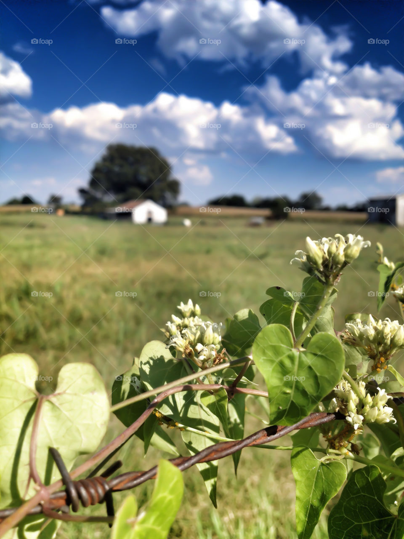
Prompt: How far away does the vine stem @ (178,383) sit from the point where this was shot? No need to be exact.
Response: Looks like 7 inches.

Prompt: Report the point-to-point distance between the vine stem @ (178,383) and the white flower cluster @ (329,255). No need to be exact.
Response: Close to 3 inches.

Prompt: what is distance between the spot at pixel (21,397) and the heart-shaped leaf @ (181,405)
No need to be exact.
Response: It's about 2 inches.

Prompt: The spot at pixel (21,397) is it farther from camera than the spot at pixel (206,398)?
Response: No.

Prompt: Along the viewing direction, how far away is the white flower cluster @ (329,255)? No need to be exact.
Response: It's 8 inches away.

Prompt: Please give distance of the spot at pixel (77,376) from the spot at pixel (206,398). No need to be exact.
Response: About 2 inches apart.

